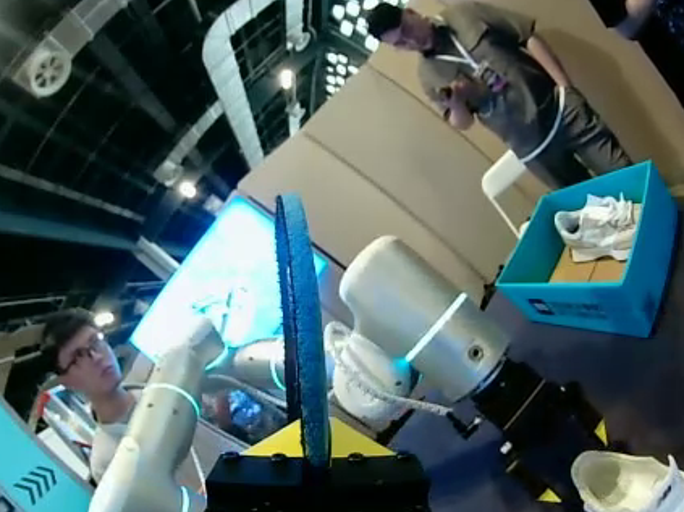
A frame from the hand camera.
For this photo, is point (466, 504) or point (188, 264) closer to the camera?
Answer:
point (466, 504)
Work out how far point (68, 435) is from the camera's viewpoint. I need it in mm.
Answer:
approx. 977 mm
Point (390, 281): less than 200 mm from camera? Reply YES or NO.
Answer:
NO
